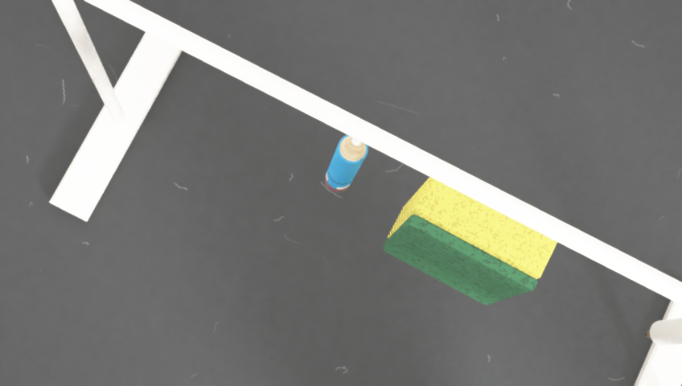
Prompt: Is the surface at 214,51 or the surface at 628,240 the nearer one?
Response: the surface at 214,51

Prompt: How much distance separates the camera from the marker seen at 345,163?
Response: 22.2 inches

Prompt: How far off is the sponge seen at 468,244 from whoever took this picture?
Response: 20.9 inches

Prompt: What's the distance from my viewpoint to the surface at 451,147?
Response: 33.3 inches

Prompt: Depth of the surface at 84,215 from the viewer?
Response: 31.4 inches

Prompt: please estimate depth for the surface at 445,248
Response: 21.3 inches

Prompt: If I drew a straight line from the sponge seen at 468,244 to the surface at 628,240, how long would it be?
Response: 14.0 inches

Prompt: Checking: how far is the surface at 214,51 from the marker seen at 345,163?
Response: 3.8 inches

